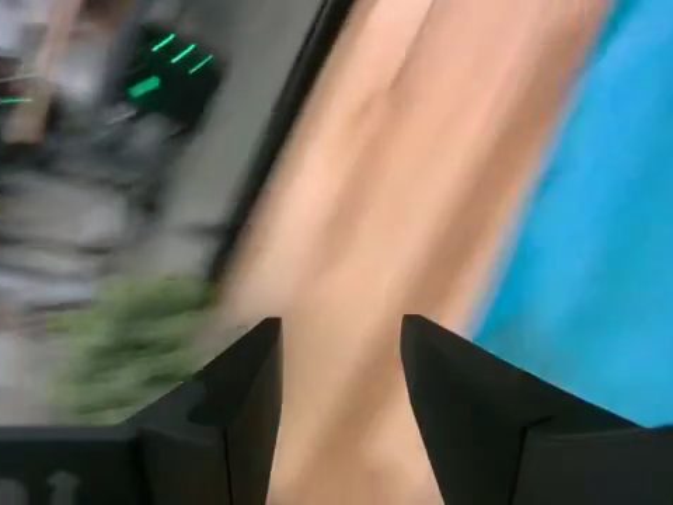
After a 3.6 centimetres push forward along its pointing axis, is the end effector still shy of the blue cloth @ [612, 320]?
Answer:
yes
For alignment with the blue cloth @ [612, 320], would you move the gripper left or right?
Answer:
right
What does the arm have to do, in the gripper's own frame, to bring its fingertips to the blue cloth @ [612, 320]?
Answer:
12.4 centimetres right, 3.6 centimetres down and 7.5 centimetres forward
